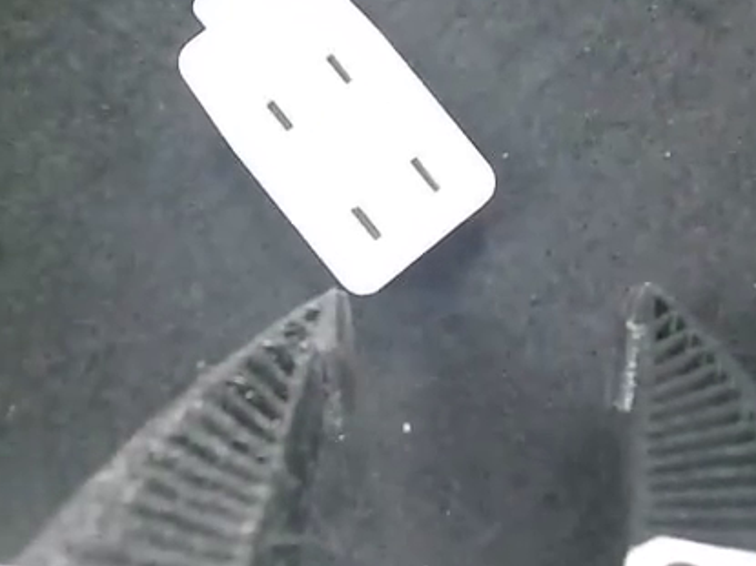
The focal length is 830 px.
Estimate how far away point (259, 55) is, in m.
0.131
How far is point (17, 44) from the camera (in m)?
0.143
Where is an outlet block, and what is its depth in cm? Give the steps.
Position in the image: (337, 151)
Edges: (250, 172), (397, 53)
Size in pixels = sqrt((397 - 250)^2 + (172 - 53)^2) = 189 px
True size ≈ 3.0 cm
Depth = focal length * true size / size in pixels = 830 * 3.0 / 189 = 13.2 cm
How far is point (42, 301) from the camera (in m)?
0.144
